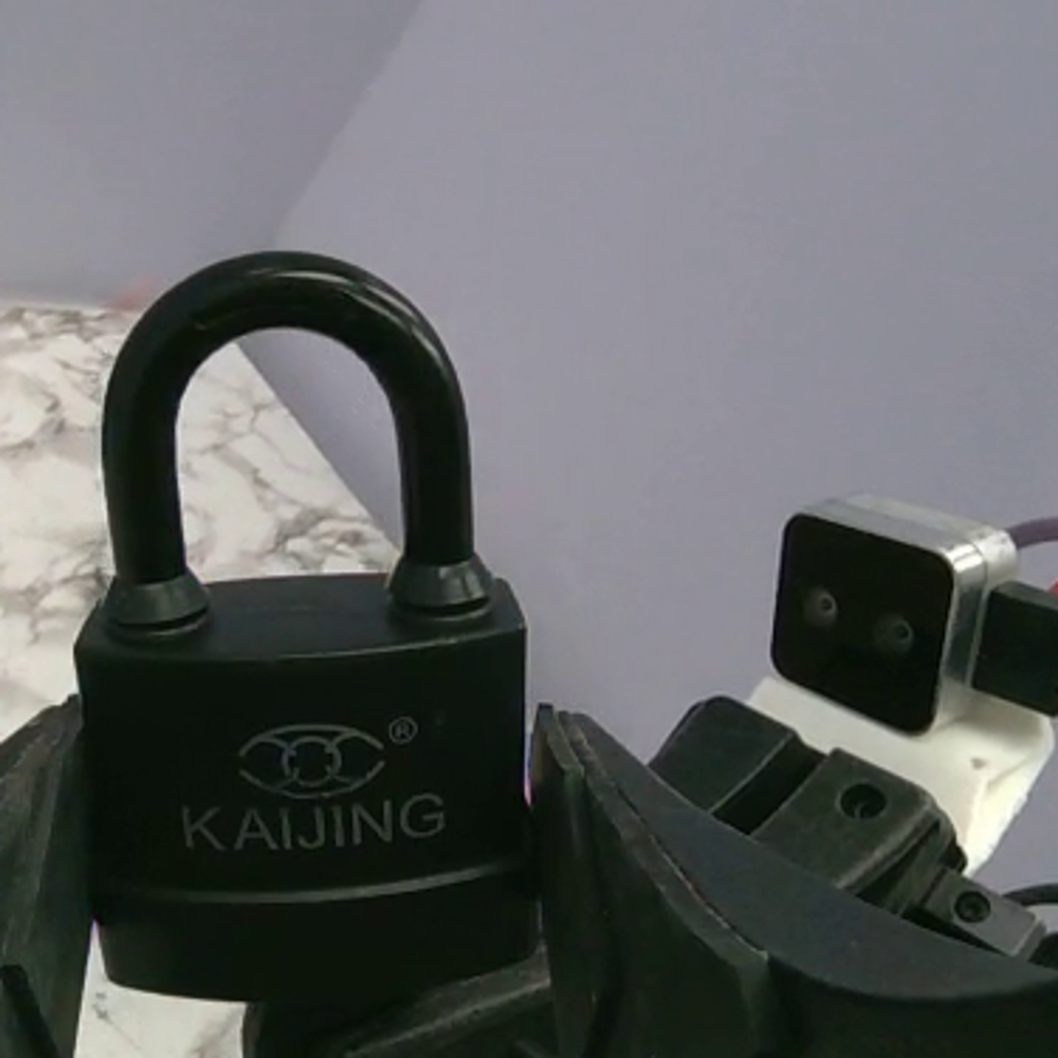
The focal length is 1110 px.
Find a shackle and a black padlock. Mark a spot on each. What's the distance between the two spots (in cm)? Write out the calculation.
Shackle: pixel (258, 292), depth ≈ 11.4 cm
Black padlock: pixel (306, 740), depth ≈ 12.3 cm
Offset in the image plane ≈ 4.8 cm
Depth offset = 12.3 − 11.4 = 0.9 cm
Straight-line distance = √(offset in the image plane² + depth offset²) = √(4.8² + 0.9²) = 4.9 cm
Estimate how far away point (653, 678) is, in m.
0.75
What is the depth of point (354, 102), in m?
0.82
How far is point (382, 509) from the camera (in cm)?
85.3
